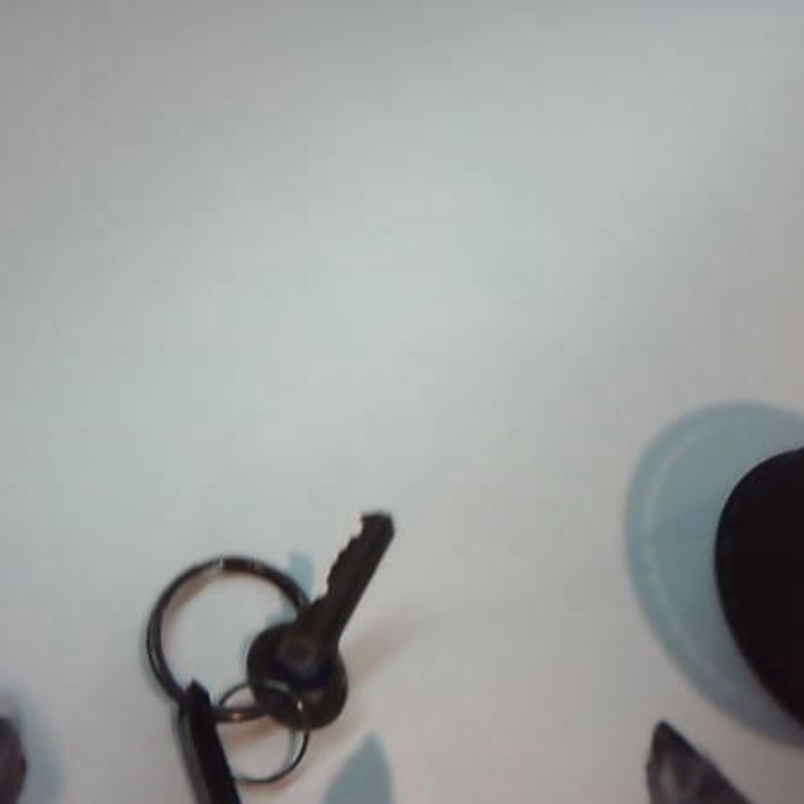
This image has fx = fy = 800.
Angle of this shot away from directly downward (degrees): 30
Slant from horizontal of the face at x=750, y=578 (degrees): 40
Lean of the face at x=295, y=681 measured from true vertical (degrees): 46
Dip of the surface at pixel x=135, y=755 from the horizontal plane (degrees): 0
